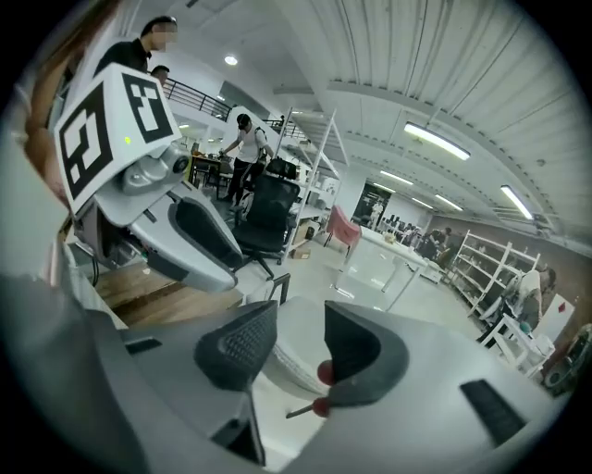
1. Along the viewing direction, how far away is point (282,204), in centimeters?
The depth is 159.9 centimeters.
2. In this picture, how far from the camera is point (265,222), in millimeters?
Looks like 1632 millimeters.
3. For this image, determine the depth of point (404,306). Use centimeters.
Around 167.9 centimeters.
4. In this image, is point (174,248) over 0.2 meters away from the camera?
no
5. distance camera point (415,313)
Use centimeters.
It's roughly 157.7 centimeters from the lens.
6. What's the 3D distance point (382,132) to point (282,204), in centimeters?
I'd say 329.3 centimeters.
